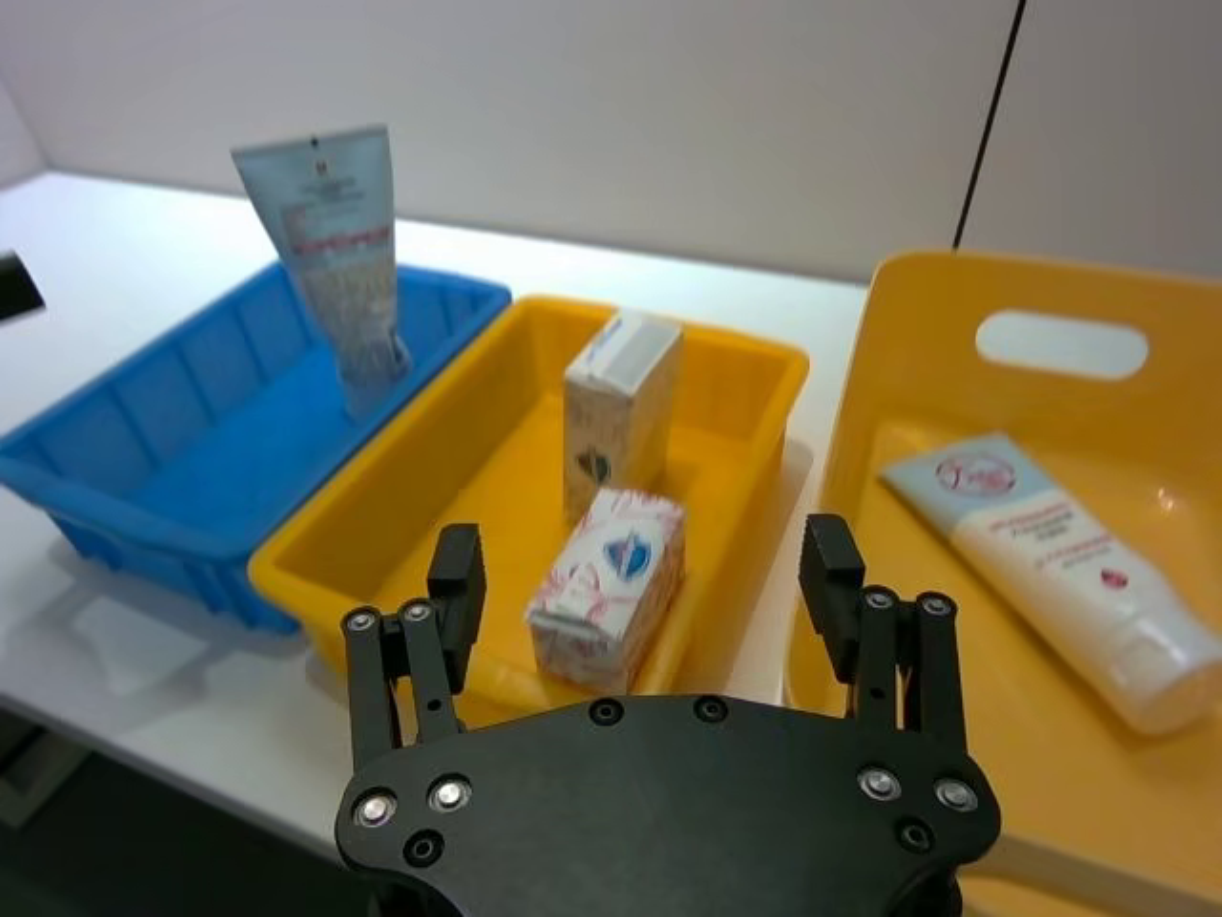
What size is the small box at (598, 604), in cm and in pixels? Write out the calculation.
Physical span ≈ 6.9 cm
Edge pixels: (563, 677), (651, 497)
Span in pixels = √((651 − 563)² + (677 − 497)²) = 200 px
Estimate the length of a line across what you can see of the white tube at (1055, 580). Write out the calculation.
Physical span ≈ 5.4 cm
Edge pixels: (1022, 614), (1106, 530)
Span in pixels = √((1106 − 1022)² + (614 − 530)²) = 119 px
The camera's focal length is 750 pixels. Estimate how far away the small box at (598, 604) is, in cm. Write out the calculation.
Distance from the camera = focal length × physical span ÷ span in pixels = 750 × 6.9 ÷ 200 = 25.9 cm
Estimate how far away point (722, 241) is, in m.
0.60
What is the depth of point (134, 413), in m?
0.44
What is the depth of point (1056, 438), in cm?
40.8
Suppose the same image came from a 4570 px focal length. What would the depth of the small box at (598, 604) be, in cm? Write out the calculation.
Distance from the camera = focal length × physical span ÷ span in pixels = 4570 × 6.9 ÷ 200 = 157.7 cm
